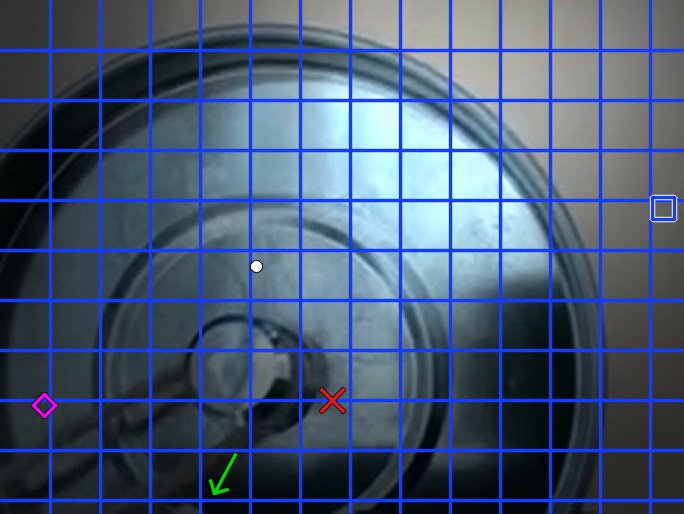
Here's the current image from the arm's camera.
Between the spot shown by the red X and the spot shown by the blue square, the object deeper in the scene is the spot shown by the blue square.
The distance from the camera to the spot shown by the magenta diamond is 110mm.
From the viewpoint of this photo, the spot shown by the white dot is 105mm away.
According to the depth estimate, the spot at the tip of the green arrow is 100mm from the camera.
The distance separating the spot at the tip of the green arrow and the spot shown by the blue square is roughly 250mm.
